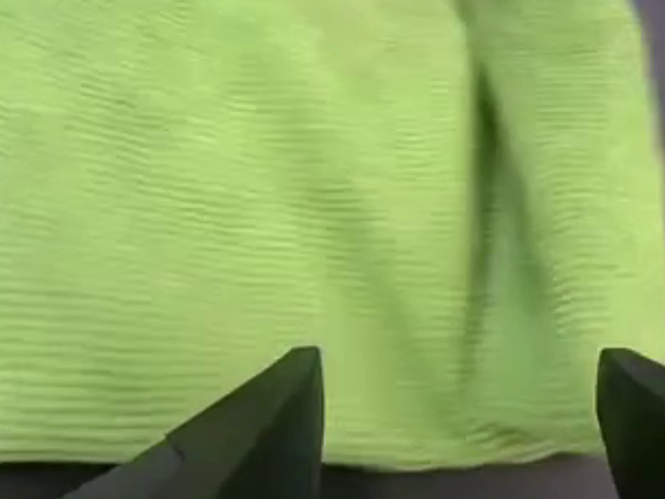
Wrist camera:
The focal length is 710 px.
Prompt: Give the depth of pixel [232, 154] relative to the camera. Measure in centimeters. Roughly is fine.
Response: 15 cm

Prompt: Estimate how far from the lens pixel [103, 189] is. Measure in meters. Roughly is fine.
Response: 0.14 m

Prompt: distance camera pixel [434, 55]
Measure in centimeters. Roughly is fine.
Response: 18 cm

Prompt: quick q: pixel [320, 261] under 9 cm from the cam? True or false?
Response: false

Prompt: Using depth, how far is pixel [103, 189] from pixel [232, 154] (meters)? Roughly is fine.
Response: 0.03 m

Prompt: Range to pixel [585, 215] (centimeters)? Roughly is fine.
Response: 15 cm

